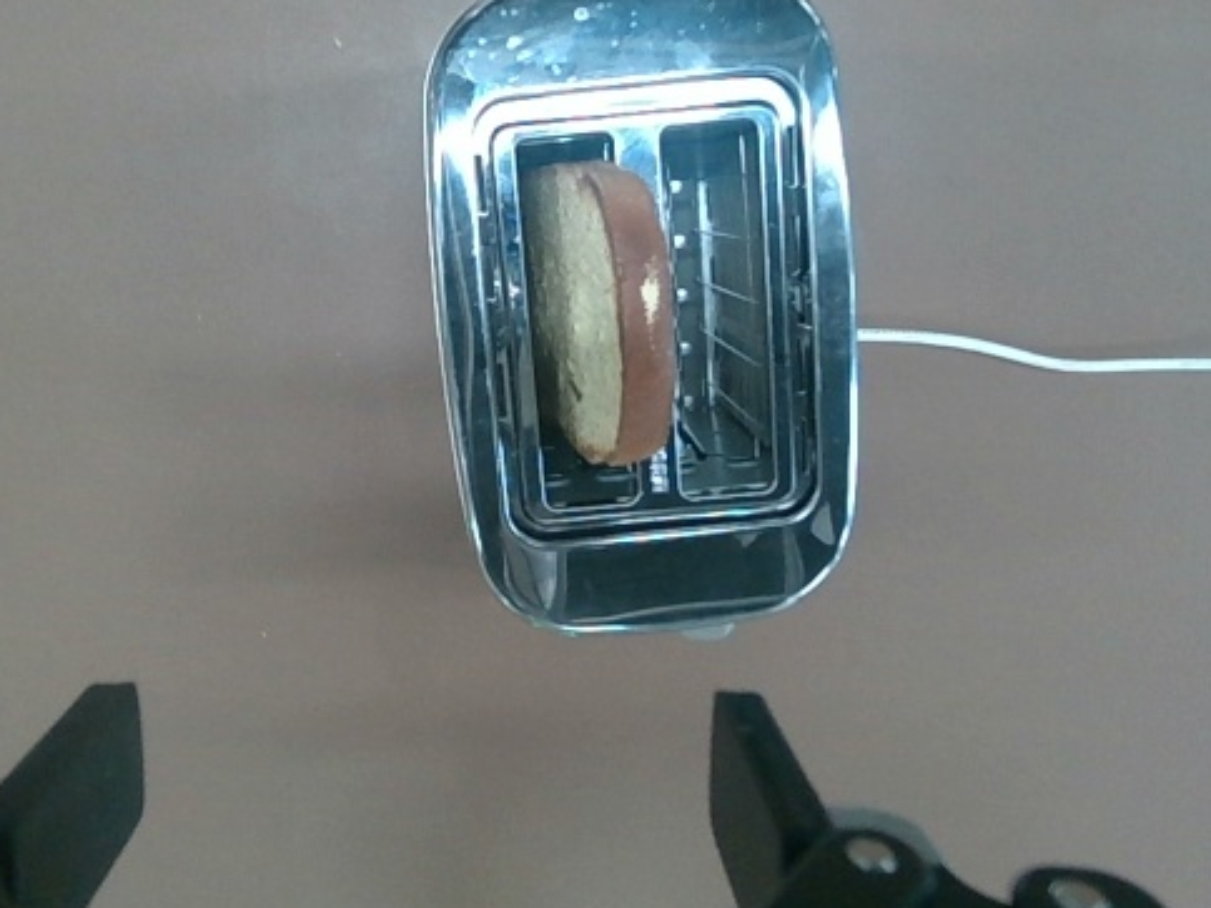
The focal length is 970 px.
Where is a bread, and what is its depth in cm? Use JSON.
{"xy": [590, 224], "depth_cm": 32.1}
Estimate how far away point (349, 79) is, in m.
0.521
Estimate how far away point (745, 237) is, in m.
0.378
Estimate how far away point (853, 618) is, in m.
0.569
